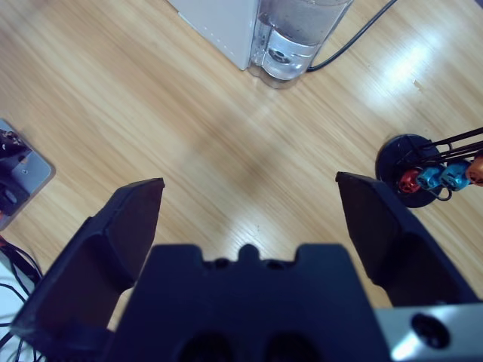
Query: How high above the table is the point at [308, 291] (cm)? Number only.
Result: 26.2
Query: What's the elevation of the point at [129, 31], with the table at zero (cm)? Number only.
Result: 0.0
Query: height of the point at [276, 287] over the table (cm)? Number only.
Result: 26.0
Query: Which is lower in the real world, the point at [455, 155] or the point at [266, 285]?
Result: point at [455, 155]
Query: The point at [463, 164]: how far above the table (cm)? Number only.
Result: 10.4
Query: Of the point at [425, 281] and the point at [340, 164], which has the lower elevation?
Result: point at [340, 164]
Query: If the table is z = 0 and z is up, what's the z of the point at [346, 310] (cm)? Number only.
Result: 26.6
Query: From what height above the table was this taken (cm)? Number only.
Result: 30.9
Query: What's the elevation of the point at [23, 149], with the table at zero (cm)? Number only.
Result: 1.8
